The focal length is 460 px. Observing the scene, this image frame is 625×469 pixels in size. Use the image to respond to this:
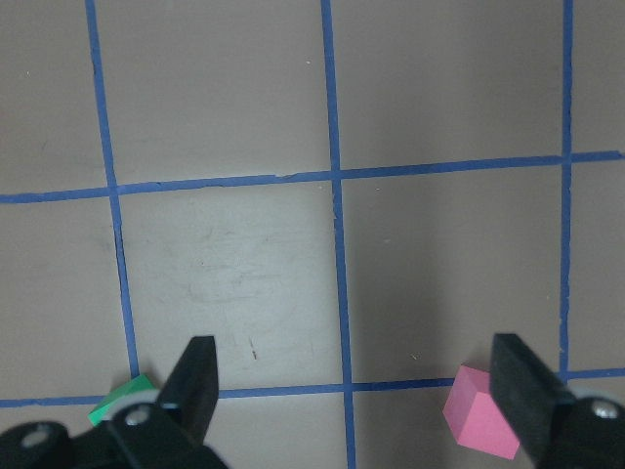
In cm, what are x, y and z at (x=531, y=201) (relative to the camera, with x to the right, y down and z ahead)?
(22.1, -3.3, 47.8)

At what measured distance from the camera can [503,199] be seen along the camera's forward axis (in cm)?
47.9

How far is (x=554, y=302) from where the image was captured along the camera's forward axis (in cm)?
49.3

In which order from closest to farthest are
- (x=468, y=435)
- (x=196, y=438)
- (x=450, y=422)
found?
(x=196, y=438), (x=468, y=435), (x=450, y=422)

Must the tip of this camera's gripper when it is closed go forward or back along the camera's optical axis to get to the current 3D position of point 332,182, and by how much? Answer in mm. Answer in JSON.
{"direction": "forward", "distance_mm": 321}

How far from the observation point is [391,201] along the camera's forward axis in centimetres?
48.1

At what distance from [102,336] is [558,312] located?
1.649 ft

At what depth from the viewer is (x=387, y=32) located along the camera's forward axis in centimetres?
45.7

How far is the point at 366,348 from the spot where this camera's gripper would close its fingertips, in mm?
359

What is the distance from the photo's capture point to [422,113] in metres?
0.468

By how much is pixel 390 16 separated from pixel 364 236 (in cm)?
22.4

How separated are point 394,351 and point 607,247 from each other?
0.829ft

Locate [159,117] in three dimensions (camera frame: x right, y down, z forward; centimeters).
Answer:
(-16.7, -11.9, 47.4)

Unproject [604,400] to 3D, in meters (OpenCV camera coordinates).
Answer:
(0.063, 0.037, 0.101)

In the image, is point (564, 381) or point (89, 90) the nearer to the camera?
point (89, 90)

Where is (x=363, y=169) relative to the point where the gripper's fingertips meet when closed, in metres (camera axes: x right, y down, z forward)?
(0.034, -0.105, 0.318)

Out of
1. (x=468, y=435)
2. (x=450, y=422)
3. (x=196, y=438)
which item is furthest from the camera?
(x=450, y=422)

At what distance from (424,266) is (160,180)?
295mm

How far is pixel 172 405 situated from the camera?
0.109 meters

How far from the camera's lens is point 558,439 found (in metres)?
0.086

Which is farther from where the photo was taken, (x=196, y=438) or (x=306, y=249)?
(x=306, y=249)

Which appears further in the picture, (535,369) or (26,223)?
(26,223)

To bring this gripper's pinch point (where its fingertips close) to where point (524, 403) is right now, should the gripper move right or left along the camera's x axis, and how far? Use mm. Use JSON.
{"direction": "right", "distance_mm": 42}

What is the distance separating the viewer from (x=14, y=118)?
47.6 cm

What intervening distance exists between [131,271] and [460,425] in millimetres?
382

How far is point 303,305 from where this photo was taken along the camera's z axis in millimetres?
500

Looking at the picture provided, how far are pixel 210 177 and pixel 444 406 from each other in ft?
1.184
